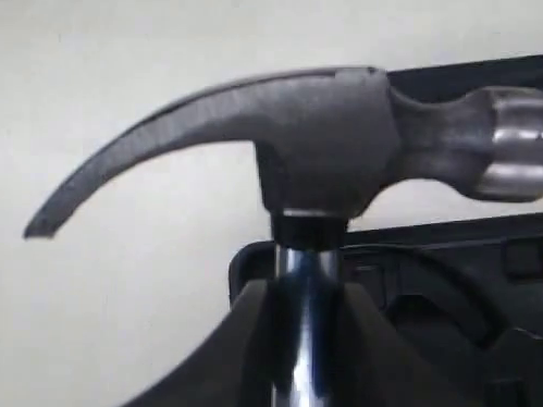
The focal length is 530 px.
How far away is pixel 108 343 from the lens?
11.43 inches

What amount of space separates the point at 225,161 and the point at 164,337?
9.7 centimetres

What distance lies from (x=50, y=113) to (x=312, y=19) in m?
0.15

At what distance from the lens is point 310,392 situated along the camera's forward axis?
0.360 feet

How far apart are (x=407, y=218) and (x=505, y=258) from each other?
0.05 meters

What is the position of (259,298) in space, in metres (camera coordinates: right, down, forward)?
(-0.002, 0.019, 0.105)

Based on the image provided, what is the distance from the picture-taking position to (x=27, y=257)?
29.7 cm

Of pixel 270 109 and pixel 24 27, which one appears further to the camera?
pixel 24 27

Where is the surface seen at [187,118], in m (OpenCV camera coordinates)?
(-0.016, -0.016, 0.101)

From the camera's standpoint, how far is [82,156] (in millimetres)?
291

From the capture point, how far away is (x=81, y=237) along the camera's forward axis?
293mm

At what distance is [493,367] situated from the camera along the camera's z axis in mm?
222

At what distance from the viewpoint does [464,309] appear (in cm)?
22.6

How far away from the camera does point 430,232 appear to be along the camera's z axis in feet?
0.76

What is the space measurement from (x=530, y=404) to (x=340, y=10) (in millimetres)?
202

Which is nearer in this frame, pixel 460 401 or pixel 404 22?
pixel 460 401

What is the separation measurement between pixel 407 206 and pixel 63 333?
0.19 m

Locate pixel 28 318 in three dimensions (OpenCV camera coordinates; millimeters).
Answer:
(-130, 61, 297)

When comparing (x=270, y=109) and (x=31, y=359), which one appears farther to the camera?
(x=31, y=359)

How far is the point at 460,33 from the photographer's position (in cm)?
26.5

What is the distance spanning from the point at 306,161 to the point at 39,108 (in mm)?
237
